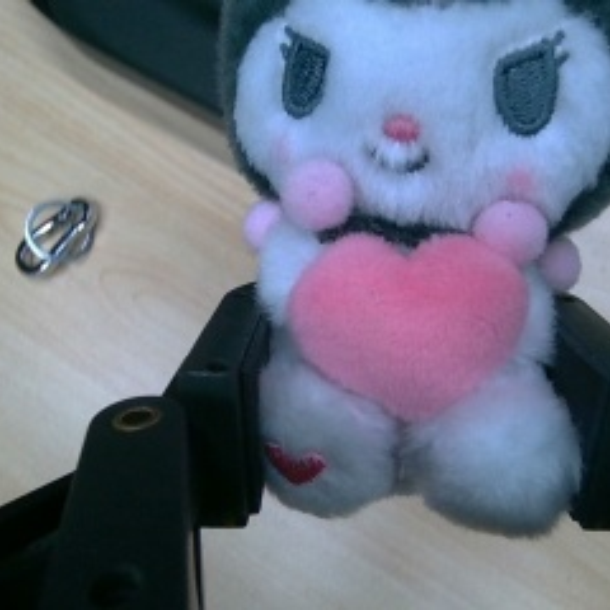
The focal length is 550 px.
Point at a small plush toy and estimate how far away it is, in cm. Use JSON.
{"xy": [448, 123], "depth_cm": 7.0}
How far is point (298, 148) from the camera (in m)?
0.075
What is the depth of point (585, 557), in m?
0.236
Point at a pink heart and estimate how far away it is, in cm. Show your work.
Position in the image: (407, 321)
Edges: (319, 259), (496, 365)
Apparent size = √((496 - 319)² + (365 - 259)²) = 206 px
Actual size ≈ 2.8 cm
Distance from the camera = focal length · actual size / apparent size = 550 · 2.8 / 206 = 7.5 cm
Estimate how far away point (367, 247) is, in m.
0.075
